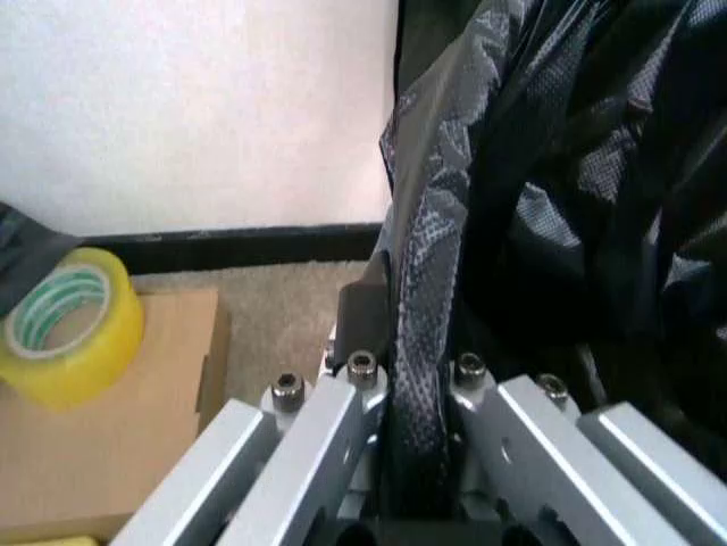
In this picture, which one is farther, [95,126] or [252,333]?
[252,333]

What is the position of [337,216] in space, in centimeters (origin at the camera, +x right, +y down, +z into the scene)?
(-3.1, -6.1, 50.2)

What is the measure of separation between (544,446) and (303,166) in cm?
41.6

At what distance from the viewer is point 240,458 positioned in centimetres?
7.2

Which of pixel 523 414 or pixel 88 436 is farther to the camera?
pixel 88 436

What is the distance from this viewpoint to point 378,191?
1.580 ft

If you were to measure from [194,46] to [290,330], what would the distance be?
265 mm

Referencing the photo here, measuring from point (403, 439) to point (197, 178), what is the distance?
0.42 m

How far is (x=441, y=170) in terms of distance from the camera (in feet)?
0.32

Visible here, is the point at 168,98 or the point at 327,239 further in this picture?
the point at 327,239

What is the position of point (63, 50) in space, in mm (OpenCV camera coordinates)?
(-276, -157, 337)

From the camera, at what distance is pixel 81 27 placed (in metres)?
0.33

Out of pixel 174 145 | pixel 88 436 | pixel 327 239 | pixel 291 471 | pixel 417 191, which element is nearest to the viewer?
pixel 291 471

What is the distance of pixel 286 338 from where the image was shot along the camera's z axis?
0.48 metres

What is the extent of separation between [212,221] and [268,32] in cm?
21.0

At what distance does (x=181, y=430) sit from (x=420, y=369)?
33.3 cm

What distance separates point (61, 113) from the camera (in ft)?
1.21

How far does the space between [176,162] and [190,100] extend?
0.216 ft

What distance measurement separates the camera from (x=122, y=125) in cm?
38.5

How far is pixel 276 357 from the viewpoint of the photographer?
0.46m

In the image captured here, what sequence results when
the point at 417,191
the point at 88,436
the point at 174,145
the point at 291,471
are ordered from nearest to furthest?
the point at 291,471 < the point at 417,191 < the point at 88,436 < the point at 174,145

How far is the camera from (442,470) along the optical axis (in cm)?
8.9

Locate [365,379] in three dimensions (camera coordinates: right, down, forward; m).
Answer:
(0.001, 0.019, 0.091)
